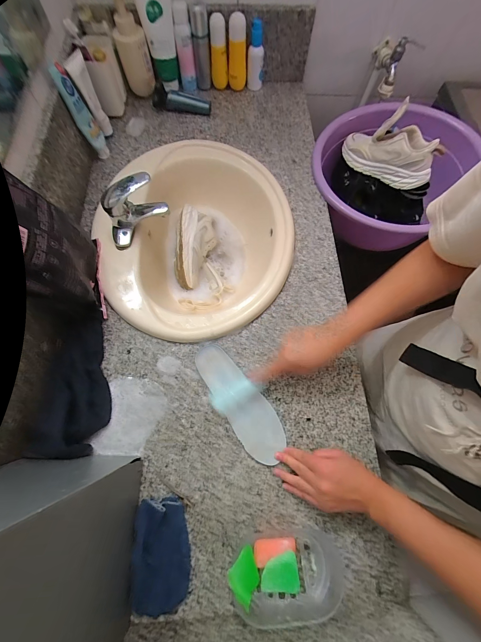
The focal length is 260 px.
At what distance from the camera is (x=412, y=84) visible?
0.840 meters

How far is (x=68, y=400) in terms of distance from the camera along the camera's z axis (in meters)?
0.447

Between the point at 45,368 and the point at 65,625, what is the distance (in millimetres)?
346

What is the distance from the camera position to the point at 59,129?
21.56 inches

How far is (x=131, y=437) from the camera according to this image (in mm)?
460

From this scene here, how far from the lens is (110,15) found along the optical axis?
65.3 cm

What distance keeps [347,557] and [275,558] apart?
0.418ft

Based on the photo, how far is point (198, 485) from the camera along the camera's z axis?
0.439 m

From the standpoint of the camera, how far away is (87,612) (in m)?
0.342

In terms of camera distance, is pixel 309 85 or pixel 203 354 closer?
pixel 203 354

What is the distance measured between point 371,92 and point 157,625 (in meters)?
1.413

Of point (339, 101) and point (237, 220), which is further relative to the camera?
point (339, 101)

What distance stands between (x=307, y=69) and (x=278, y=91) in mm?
101

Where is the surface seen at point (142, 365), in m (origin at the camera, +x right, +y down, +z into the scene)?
(-0.191, 0.087, 0.504)

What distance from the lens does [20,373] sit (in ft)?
1.374

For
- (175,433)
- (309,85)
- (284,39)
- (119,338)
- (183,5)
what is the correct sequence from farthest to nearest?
(309,85) > (284,39) > (183,5) > (119,338) > (175,433)

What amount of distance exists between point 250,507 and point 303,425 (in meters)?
0.160

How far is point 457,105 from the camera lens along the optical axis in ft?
2.576

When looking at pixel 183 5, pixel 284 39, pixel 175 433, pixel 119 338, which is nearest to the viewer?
pixel 175 433

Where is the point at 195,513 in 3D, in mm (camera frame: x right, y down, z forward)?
(-73, 315, 425)

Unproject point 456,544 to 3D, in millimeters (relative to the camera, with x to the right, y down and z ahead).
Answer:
(239, 247, 286)

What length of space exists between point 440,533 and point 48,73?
985 millimetres

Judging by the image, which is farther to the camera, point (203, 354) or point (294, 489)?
point (203, 354)
